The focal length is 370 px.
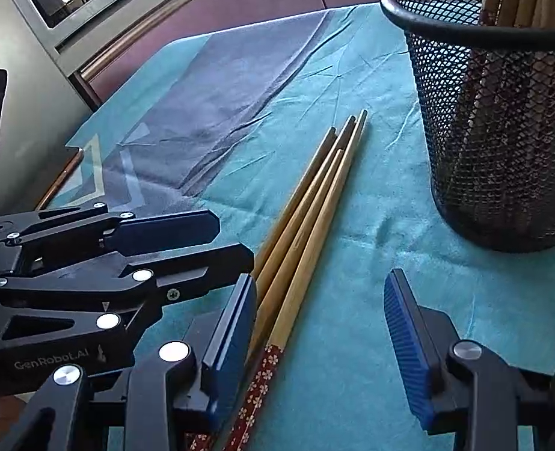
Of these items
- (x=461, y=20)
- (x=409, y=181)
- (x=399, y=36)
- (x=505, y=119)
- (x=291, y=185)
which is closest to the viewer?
(x=505, y=119)

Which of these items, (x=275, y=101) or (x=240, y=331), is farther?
(x=275, y=101)

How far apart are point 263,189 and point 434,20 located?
13.7 cm

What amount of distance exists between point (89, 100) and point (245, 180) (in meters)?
0.497

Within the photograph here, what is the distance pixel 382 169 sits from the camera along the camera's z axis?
0.171m

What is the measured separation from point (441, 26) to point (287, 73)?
0.682ft

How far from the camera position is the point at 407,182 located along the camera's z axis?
6.30 inches

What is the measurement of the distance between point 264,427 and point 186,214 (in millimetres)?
102

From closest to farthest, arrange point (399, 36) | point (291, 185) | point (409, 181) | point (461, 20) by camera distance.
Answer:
point (461, 20) → point (409, 181) → point (291, 185) → point (399, 36)

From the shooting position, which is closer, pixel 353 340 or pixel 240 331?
pixel 240 331

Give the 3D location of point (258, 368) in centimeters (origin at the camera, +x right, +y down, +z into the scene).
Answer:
(-0.8, 5.5, 13.5)

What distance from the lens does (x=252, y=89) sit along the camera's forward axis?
27.0cm

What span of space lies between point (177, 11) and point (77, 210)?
23.78 inches

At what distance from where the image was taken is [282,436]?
0.117m

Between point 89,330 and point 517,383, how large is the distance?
108mm

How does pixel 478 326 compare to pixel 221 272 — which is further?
pixel 221 272

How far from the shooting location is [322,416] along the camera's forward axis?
11.6 cm

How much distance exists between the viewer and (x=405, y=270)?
0.446ft

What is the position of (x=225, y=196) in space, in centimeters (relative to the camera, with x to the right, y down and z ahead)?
(-3.0, -1.6, 20.7)

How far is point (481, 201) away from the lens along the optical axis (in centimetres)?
11.4

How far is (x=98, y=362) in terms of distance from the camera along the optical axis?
91 millimetres

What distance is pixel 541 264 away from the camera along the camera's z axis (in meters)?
0.110

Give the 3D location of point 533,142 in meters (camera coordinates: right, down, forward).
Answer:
(0.070, -0.022, 0.082)
